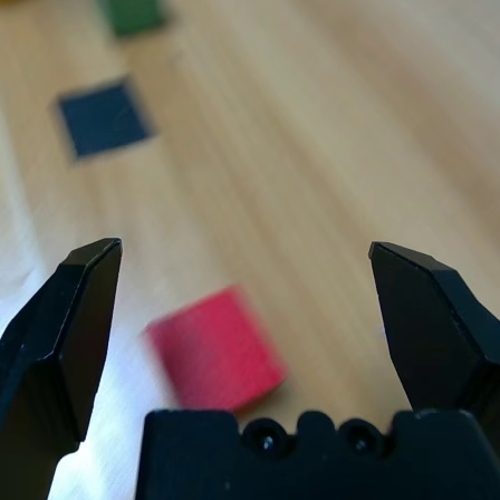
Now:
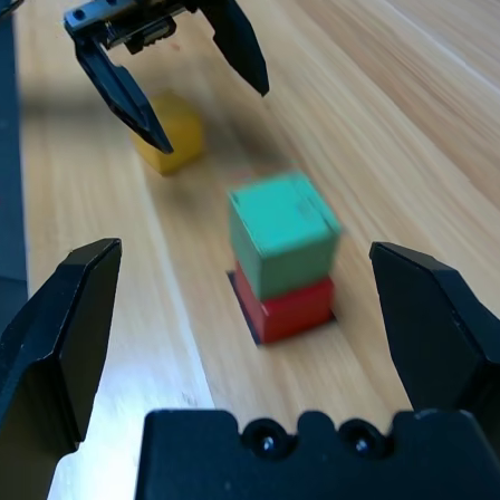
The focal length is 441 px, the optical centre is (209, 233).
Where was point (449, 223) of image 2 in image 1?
[280, 37]
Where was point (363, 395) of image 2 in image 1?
[178, 177]
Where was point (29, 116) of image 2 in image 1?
out of view
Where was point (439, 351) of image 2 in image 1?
on the gripper
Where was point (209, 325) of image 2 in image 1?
[38, 130]
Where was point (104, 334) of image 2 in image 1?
on the gripper
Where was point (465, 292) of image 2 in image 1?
on the gripper
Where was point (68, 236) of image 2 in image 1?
out of view
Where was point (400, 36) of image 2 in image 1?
out of view
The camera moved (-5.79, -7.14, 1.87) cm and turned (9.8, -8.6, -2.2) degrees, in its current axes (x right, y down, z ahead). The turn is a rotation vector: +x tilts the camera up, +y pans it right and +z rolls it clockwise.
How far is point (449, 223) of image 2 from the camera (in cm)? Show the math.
Match in image 1: (280, 37)
Lens distortion: small
With the camera's turn undone = (280, 37) rotated by (-9.8, 8.6, 2.2) degrees = (350, 120)
Shift in y = 120 - 223 = -103 px
Pixels from centre = 120 - 233 = -113 px
Depth = (focal length × move down - pixels from centre × move ahead) / shift = (441 × (-7.14) - (-113) × 1.87) / (-103) = (-3148.74 - (-211.31)) / (-103) = -2937.43 / (-103) = 28.5 cm
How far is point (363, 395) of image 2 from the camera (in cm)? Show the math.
Match in image 1: (178, 177)
Lens distortion: small
With the camera's turn undone = (178, 177) rotated by (-9.8, 8.6, 2.2) degrees = (245, 253)
Shift in y = 253 - 395 = -142 px
Pixels from centre = 253 - 233 = 20 px
Depth = (focal length × move down - pixels from centre × move ahead) / shift = (441 × (-7.14) - 20 × 1.87) / (-142) = (-3148.74 - 37.4) / (-142) = -3186.14 / (-142) = 22.4 cm
